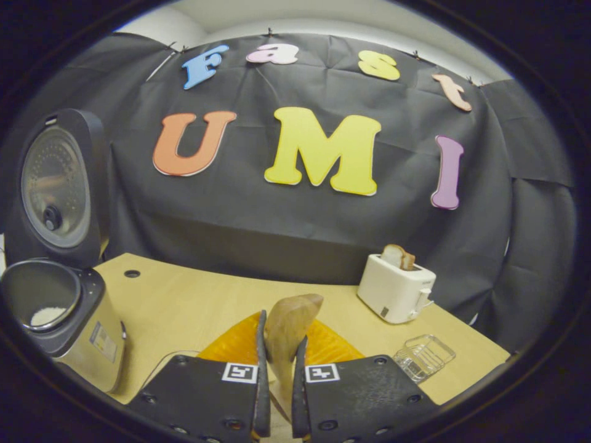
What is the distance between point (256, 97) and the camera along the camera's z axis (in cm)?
61.2

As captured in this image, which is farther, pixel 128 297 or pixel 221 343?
pixel 128 297

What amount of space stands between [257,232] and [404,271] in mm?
436

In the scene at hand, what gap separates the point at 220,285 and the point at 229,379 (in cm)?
52.1

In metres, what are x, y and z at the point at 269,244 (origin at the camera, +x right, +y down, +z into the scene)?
(-0.080, 0.080, 0.622)

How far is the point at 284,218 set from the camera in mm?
612

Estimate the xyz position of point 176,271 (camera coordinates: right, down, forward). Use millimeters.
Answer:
(-379, 174, 553)

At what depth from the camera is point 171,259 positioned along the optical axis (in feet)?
2.12

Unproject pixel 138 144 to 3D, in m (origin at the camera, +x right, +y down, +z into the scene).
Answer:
(-0.633, -0.390, 0.600)

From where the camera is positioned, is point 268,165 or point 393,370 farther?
point 268,165

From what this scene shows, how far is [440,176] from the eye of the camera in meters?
0.56

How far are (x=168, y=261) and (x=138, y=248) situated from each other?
6.62 inches

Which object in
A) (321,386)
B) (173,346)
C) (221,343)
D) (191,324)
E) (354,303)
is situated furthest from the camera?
(354,303)

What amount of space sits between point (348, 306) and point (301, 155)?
51.6 cm

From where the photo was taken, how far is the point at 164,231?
0.63m

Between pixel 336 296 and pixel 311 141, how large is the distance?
21.31 inches

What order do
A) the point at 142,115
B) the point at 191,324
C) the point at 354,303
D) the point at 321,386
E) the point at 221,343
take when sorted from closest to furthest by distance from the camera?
the point at 321,386 → the point at 221,343 → the point at 191,324 → the point at 354,303 → the point at 142,115

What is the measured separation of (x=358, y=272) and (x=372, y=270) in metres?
0.10

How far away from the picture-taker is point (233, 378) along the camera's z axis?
0.05 meters

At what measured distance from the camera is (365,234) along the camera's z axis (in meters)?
0.61

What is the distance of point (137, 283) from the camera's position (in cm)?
39.7

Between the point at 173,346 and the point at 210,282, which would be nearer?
the point at 173,346

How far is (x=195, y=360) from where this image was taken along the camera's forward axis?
0.05 meters
